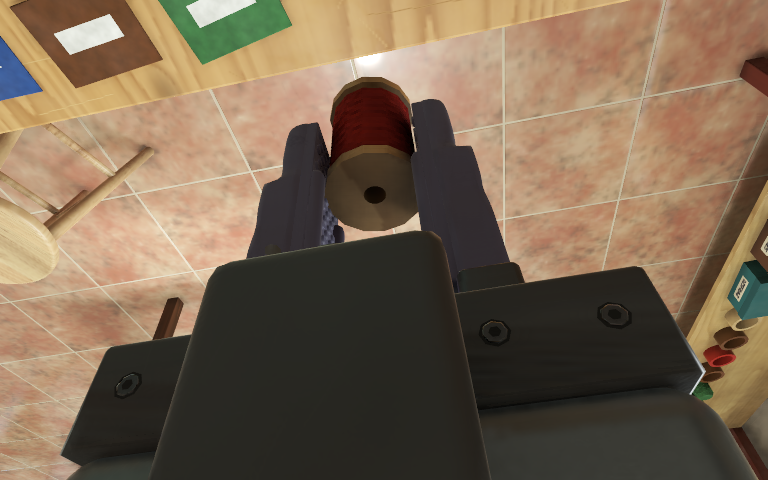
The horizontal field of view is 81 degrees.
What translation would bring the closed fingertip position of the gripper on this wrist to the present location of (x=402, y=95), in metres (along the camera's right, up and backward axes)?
(0.011, 0.020, -0.006)

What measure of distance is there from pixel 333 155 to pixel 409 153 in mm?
24

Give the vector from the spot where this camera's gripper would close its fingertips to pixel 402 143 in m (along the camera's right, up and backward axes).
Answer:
(0.010, -0.002, 0.018)

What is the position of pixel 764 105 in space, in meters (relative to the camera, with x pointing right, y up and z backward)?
(1.153, 0.407, -1.359)

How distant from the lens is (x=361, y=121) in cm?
14.1

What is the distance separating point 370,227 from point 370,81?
5.3 centimetres

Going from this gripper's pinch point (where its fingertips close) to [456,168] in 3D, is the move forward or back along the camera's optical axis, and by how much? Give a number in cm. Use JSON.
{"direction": "back", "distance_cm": 4.1}

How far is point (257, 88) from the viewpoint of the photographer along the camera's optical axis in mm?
1254

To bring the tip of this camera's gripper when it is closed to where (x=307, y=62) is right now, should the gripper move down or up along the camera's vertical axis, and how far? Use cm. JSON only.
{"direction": "up", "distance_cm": 14.4}

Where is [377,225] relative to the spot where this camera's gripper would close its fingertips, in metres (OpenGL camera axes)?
(0.002, -0.027, 0.009)

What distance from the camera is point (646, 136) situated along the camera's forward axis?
141.9cm

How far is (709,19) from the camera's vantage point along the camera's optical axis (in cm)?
117.4

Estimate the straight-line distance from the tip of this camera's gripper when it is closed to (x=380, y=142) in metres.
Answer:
0.02

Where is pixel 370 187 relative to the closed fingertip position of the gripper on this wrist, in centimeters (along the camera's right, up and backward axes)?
(0.0, -1.5, 1.1)

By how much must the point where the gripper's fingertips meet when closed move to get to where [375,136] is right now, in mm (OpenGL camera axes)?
(1, -1, 20)

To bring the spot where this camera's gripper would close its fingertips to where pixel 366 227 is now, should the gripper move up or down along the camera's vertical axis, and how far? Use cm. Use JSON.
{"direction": "down", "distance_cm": 2.8}

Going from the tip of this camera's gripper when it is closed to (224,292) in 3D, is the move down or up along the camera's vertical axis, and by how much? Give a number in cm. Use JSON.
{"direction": "down", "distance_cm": 3.8}

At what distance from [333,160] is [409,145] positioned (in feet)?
0.08

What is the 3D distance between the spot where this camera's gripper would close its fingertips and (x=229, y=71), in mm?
357

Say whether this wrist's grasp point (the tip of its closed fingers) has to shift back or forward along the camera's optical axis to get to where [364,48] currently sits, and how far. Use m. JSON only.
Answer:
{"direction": "forward", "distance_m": 0.283}
